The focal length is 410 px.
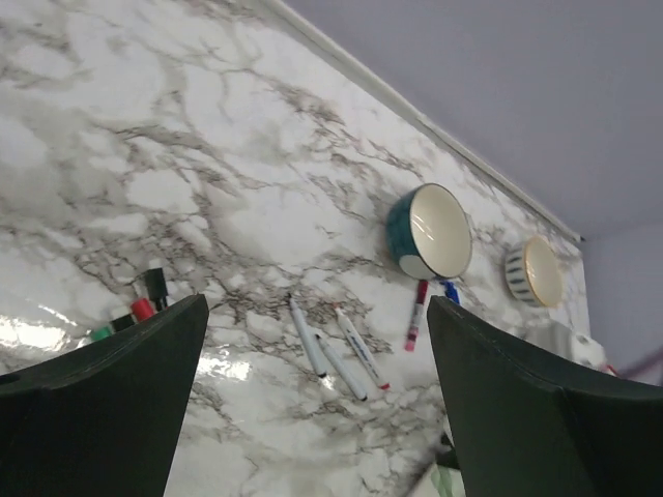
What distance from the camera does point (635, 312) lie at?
0.805 meters

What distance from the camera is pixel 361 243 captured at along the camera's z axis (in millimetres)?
470

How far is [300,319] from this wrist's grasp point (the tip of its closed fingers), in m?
0.244

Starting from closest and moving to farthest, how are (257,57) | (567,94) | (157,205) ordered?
1. (157,205)
2. (257,57)
3. (567,94)

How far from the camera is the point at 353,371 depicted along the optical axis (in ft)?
1.385

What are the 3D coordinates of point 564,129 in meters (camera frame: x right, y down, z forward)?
(0.353, -0.190, 0.617)

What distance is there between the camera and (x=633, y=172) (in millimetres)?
688

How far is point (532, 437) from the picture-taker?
71mm

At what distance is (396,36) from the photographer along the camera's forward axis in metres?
0.510

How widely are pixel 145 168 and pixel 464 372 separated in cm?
31.5

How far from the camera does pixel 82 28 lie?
0.329 meters

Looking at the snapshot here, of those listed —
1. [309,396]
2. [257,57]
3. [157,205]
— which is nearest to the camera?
[157,205]

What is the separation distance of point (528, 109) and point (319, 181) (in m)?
0.356

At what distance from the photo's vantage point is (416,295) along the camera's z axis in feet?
1.672

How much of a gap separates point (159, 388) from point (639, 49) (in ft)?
2.010

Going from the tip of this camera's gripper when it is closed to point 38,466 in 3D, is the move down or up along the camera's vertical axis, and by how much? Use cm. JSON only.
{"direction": "down", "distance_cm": 1.6}

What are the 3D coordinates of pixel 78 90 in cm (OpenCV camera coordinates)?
(-20.2, -12.9, 31.7)

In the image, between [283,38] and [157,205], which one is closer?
[157,205]

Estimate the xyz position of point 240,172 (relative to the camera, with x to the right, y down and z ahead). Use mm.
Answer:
(-90, -78, 392)

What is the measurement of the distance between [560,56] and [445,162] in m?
0.196

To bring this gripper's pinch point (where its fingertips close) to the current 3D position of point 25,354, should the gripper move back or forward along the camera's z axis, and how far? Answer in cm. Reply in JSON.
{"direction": "forward", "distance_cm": 11.2}

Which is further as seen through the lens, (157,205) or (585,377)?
(157,205)

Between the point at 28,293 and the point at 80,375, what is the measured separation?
247 mm

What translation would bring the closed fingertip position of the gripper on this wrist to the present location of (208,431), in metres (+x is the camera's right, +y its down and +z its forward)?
(-0.094, 0.123, 0.171)

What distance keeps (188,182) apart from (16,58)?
0.146 meters

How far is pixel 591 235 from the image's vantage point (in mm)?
908

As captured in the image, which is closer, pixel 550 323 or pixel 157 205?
pixel 550 323
